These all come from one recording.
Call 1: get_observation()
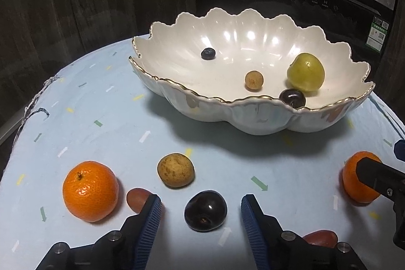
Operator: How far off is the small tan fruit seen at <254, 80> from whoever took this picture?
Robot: 0.205 m
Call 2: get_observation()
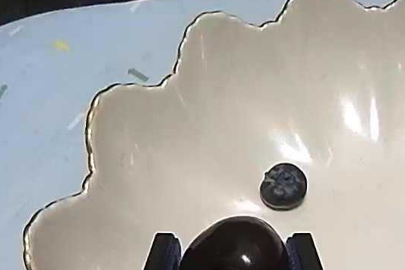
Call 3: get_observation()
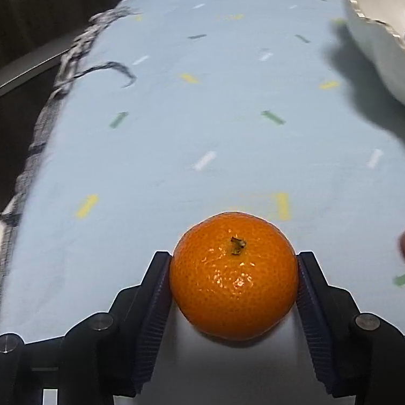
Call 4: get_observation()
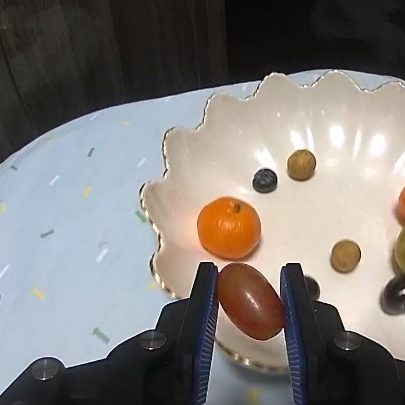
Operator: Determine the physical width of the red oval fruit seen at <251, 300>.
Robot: 0.017 m
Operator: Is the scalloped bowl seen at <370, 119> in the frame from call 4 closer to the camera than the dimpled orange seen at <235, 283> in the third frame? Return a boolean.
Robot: false
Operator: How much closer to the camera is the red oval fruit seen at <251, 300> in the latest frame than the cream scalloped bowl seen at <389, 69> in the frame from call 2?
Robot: 0.125 m
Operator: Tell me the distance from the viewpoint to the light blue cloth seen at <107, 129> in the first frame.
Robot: 0.193 m
